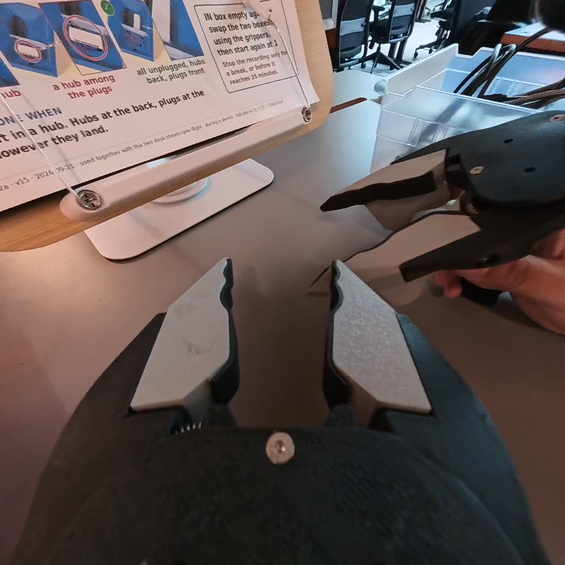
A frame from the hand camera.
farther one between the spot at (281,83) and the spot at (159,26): spot at (281,83)
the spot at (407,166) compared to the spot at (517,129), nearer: spot at (517,129)
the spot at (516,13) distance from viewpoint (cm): 118
